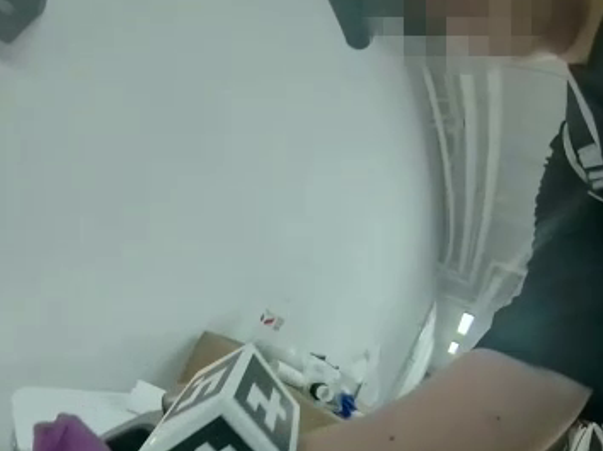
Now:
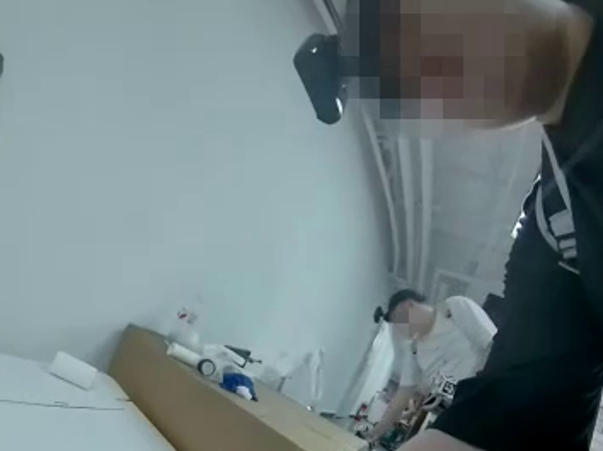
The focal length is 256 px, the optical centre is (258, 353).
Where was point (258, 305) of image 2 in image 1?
[329, 303]
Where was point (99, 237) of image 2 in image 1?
[171, 223]
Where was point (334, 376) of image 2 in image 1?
[383, 374]
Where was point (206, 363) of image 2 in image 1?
[322, 387]
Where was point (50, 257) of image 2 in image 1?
[109, 249]
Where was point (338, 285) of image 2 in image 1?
[398, 278]
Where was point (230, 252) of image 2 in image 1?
[309, 244]
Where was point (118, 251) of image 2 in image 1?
[193, 241]
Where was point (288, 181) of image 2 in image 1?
[364, 164]
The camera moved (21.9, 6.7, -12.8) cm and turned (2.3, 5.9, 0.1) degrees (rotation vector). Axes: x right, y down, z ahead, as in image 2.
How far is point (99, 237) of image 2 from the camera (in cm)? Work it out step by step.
In image 1: (171, 223)
Lens distortion: too large to triangulate
Depth by eye: about 67.1 cm
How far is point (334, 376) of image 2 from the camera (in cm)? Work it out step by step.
In image 1: (383, 374)
Lens distortion: too large to triangulate
Depth by eye: about 296.4 cm
